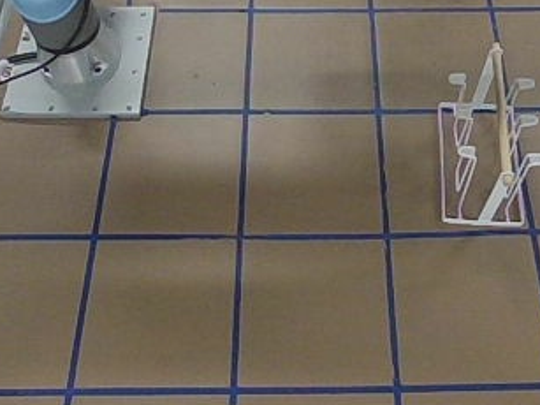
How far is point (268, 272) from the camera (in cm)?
103.3
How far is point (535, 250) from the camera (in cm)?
104.5
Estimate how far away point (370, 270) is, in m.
1.031
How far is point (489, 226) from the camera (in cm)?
106.4
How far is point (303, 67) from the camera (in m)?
1.228
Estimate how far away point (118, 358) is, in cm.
97.0
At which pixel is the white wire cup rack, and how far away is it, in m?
(482, 168), 1.118 m
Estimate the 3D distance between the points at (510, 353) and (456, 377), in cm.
9.2
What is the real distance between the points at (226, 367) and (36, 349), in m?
0.288
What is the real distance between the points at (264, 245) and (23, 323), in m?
0.386
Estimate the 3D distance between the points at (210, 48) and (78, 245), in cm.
44.3
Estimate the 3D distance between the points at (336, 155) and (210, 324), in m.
0.354
